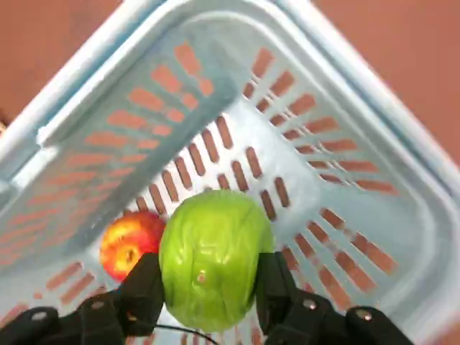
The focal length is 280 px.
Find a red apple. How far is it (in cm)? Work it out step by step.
Pixel: (127, 242)
Opposite edges: (101, 264), (159, 217)
Size in the image = sqrt((159 - 101)^2 + (264 - 217)^2) = 75 px
Physical size ≈ 7.2 cm
Distance from the camera = focal length * physical size / size in the image = 280 * 7.2 / 75 = 26.9 cm
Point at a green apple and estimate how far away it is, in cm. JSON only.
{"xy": [208, 256], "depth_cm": 11.7}
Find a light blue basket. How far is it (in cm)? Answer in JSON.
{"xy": [327, 146], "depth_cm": 21.1}
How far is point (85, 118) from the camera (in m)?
0.149
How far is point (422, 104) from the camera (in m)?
0.306
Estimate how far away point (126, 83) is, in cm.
15.2
